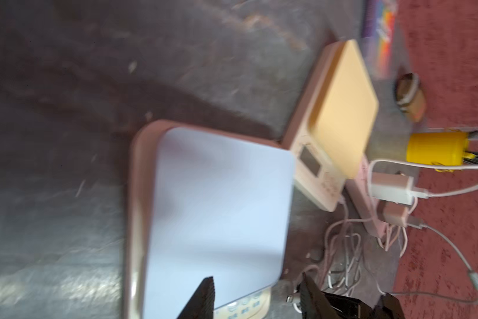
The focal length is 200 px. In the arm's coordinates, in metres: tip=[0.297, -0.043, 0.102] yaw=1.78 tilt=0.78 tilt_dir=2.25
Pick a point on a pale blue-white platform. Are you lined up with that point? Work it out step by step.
Pale blue-white platform: at (221, 213)
Where the gripper would land if lowered vertically: (202, 241)
Gap right in the image ≈ 0.015 m
Gap up in the image ≈ 0.016 m
Image right, in the arm's axes = (cos(yaw), sin(yaw)) = (cos(1.78), sin(1.78)) = (-0.208, 0.978)
Image up, in the arm's axes = (-sin(yaw), cos(yaw)) = (-0.978, -0.208)
Move = gap right × image right + gap up × image up = 0.015 × (-0.208, 0.978) + 0.016 × (-0.978, -0.208) = (-0.019, 0.011) m
Target = tip + move = (0.297, -0.043) + (-0.019, 0.011) = (0.278, -0.032) m
Distance to move = √((-0.019)² + 0.011²) = 0.022 m
Lined up (within 0.02 m)? 0.022 ≥ 0.02, so no
